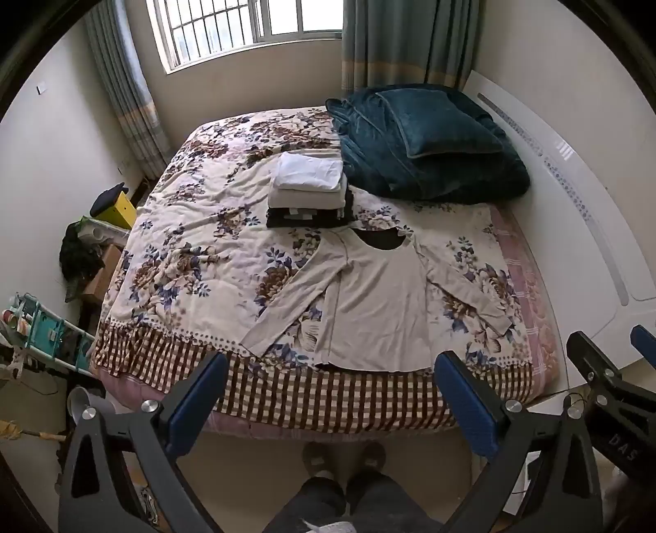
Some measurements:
Prompt: Compare the depth of the spot at (514, 122) and the spot at (458, 460). Which is farther?
Response: That would be the spot at (458, 460).

Prompt: I need to know: is the floral quilted bedspread located at (197, 263) nearer the camera than the spot at (187, 97) is?
Response: Yes

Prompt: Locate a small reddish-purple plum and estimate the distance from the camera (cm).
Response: I can't answer that: there isn't a small reddish-purple plum in the photo.

Prompt: checking depth order, the spot at (446, 194) or the beige long-sleeved knit shirt located at (375, 295) nearer the camera?
Response: The beige long-sleeved knit shirt located at (375, 295), by the look of it.

Prompt: Verify: the spot at (294, 386) has smaller depth from the camera than the spot at (197, 93).
Response: Yes

